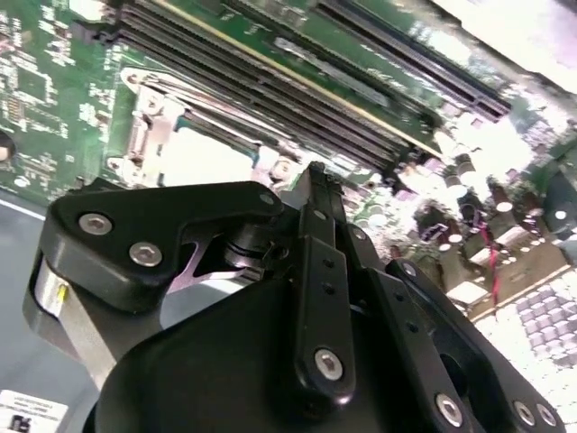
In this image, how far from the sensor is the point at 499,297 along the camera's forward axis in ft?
0.61

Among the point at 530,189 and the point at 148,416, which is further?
the point at 530,189

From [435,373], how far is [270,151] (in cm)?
12.6

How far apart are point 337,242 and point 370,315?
1.39 inches

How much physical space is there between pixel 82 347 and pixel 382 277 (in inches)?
2.86

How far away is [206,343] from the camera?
6.4 cm

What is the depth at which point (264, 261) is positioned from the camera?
4.29 inches

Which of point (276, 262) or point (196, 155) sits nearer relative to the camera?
point (276, 262)

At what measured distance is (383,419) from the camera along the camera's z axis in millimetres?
67

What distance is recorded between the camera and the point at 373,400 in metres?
0.07

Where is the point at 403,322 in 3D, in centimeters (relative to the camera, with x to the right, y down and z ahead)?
(2.7, 2.5, 8.2)

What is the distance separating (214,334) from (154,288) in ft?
0.05

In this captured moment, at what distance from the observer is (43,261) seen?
73mm

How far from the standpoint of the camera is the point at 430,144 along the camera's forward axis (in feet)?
0.44

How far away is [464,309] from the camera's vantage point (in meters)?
0.20

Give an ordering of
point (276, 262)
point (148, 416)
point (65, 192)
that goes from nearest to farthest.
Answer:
point (148, 416)
point (276, 262)
point (65, 192)

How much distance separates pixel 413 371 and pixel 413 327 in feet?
0.05

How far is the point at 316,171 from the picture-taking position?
15.5 centimetres

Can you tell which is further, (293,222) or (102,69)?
(102,69)

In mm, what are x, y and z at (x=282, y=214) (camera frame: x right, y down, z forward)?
(-1, 0, 115)

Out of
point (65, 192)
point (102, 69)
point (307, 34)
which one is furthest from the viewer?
point (65, 192)

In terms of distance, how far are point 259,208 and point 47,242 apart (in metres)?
0.05

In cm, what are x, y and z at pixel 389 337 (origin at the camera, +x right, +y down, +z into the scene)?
(2.3, 2.7, 7.9)
